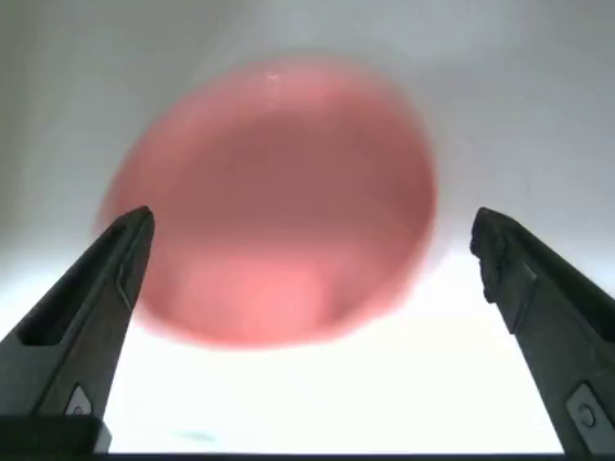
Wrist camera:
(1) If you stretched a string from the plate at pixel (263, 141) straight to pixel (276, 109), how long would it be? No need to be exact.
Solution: 2 cm
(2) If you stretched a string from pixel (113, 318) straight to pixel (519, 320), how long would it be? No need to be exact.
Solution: 9 cm
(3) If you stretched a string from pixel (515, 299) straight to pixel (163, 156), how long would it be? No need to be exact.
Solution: 22 cm
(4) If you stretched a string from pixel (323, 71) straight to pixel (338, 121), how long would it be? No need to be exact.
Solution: 4 cm
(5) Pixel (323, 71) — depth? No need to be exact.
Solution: 25 cm
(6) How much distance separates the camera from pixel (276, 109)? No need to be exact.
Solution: 25 cm
